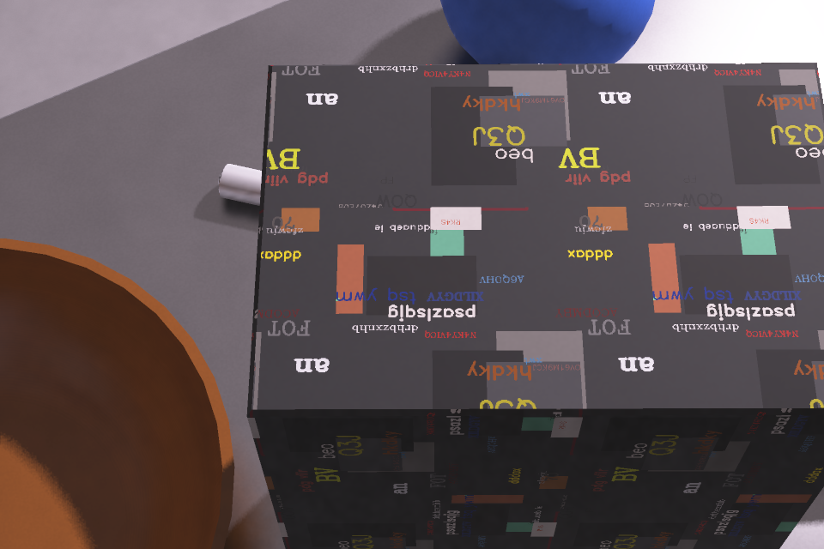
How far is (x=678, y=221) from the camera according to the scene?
23.1 cm

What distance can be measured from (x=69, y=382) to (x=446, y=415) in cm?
20.6

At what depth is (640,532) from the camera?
0.265 metres

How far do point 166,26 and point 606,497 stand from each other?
3.634 feet

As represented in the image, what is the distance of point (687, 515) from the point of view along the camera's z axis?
257mm

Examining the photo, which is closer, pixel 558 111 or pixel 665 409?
pixel 665 409

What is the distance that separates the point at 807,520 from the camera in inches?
15.11

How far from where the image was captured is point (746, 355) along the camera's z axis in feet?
0.719

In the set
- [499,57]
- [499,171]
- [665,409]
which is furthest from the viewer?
[499,57]

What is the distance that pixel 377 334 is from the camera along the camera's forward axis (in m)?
0.221

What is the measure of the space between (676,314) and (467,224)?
3.6 cm

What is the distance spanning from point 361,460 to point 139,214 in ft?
0.716

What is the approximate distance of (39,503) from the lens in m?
0.384

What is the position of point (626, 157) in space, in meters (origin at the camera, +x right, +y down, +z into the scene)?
(0.036, -0.020, 0.237)

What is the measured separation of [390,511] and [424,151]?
0.066 metres

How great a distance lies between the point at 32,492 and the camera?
0.385 metres

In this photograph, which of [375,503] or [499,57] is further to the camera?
[499,57]

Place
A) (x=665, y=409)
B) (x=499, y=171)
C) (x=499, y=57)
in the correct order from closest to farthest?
(x=665, y=409) < (x=499, y=171) < (x=499, y=57)

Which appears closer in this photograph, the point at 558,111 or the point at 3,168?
the point at 558,111

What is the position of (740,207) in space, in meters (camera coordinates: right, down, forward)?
(0.054, -0.011, 0.232)

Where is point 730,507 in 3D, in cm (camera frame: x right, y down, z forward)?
(5.7, 4.1, 25.3)

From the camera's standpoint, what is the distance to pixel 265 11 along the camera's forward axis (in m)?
0.468

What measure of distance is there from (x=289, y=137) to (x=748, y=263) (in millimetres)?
78
